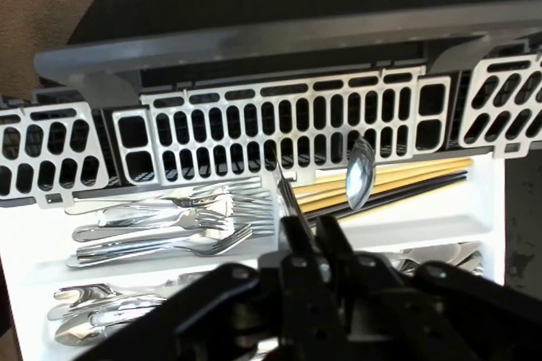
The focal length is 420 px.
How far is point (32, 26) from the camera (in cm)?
113.2
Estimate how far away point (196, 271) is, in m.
0.44
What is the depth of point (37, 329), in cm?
44.7
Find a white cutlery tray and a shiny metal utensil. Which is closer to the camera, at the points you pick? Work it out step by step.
White cutlery tray: at (454, 215), depth ≈ 46.8 cm
Shiny metal utensil: at (360, 170), depth ≈ 28.2 cm
Compare the depths: 28.2 < 46.8
Closer to the camera: shiny metal utensil
